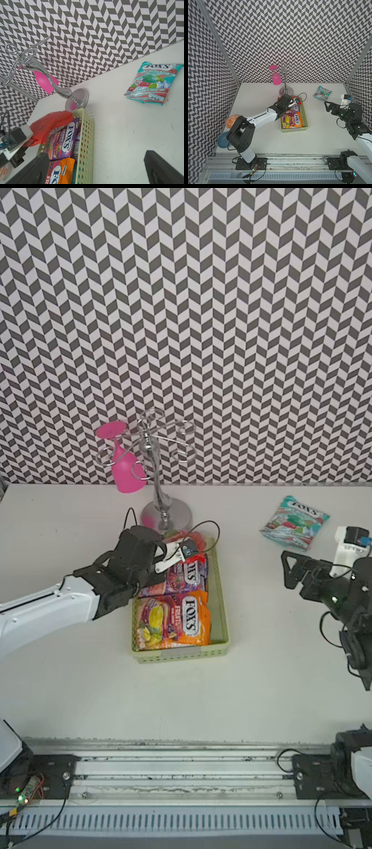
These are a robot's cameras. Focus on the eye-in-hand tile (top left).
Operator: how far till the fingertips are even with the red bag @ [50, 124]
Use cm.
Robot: approximately 18.5 centimetres
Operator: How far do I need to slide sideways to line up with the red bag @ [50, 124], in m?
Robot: 0.123 metres left
